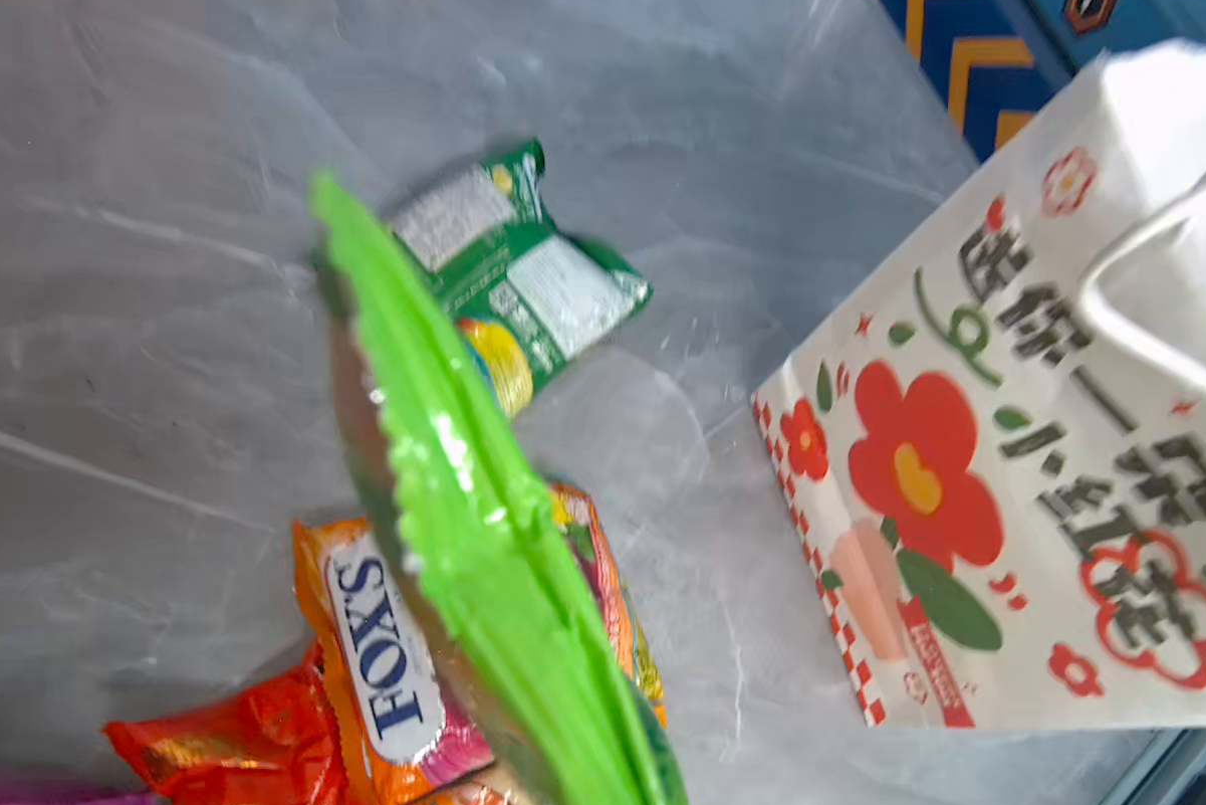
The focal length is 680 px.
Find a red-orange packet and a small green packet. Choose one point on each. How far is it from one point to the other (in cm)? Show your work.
Red-orange packet: at (246, 766), depth ≈ 28.1 cm
Small green packet: at (534, 288), depth ≈ 37.9 cm
Offset in the image plane ≈ 23.3 cm
Depth offset = 37.9 - 28.1 = 9.8 cm
Straight-line distance = √(offset in the image plane² + depth offset²) = √(23.3² + 9.8²) = 25.3 cm
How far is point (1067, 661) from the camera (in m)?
0.27
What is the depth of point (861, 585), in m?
0.38
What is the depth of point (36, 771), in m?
0.28
